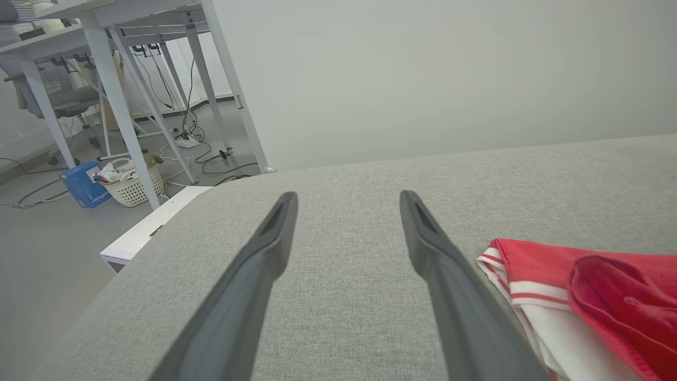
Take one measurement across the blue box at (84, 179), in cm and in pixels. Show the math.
Actual size: about 21.9 cm
Endpoints: (76, 166), (99, 203)
Size in pixels = sqrt((99 - 76)^2 + (203 - 166)^2) = 44 px
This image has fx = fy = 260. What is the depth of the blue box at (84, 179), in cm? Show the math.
Depth = focal length * actual size / size in pixels = 260 * 21.9 / 44 = 129.4 cm
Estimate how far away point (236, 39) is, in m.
0.573
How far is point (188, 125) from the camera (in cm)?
225.7
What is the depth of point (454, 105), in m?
0.584
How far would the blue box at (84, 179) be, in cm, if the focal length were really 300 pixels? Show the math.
Depth = focal length * actual size / size in pixels = 300 * 21.9 / 44 = 149.3 cm
